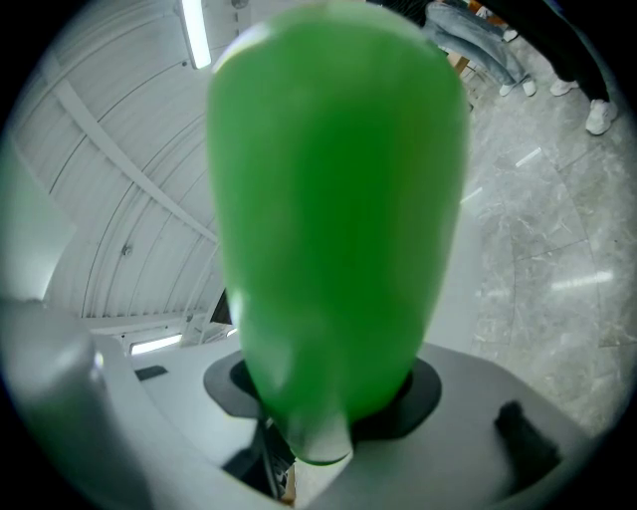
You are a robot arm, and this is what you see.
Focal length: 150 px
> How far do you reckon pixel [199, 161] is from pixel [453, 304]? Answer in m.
2.96
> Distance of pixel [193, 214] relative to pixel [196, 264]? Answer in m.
1.05
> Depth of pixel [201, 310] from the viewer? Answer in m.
3.07
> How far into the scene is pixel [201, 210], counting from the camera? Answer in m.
2.08
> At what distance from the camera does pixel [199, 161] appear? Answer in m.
1.56
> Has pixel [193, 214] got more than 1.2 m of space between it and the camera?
yes
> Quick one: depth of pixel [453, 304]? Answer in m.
0.54
